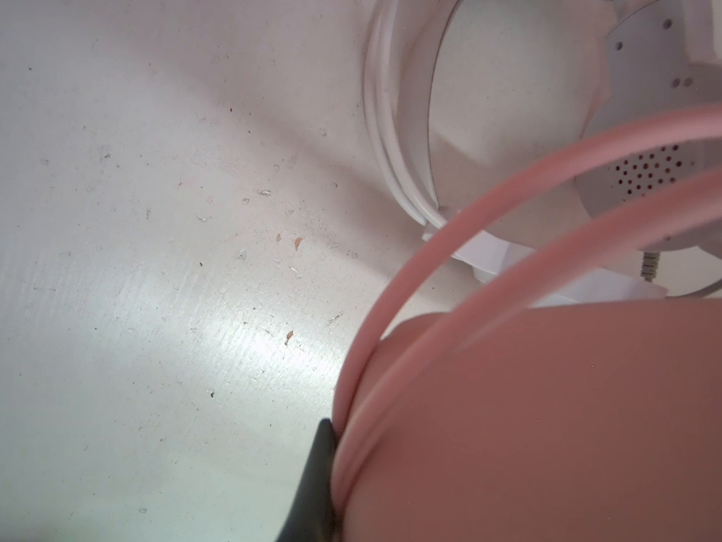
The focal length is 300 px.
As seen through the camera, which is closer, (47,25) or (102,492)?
(47,25)

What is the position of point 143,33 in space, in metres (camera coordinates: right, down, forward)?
(-0.104, -0.106, 0.136)

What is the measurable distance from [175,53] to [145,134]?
0.041 m

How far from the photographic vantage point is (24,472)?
0.179 meters

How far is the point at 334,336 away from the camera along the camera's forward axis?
8.75 inches

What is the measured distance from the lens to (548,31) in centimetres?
20.3

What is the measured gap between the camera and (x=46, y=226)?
0.145 meters

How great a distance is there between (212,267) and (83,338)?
83 millimetres

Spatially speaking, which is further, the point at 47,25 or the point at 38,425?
the point at 38,425

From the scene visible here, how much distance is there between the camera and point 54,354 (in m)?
0.165

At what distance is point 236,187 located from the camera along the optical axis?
0.170 meters

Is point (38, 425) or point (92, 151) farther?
point (38, 425)

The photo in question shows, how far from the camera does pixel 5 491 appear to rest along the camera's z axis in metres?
0.179

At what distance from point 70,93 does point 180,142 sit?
4.9 centimetres

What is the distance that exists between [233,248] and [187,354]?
0.242ft

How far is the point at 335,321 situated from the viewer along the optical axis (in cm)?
21.8

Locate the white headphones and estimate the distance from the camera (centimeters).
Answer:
[640,81], 18.9 centimeters

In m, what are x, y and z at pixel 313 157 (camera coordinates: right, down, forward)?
(-0.029, -0.063, 0.179)
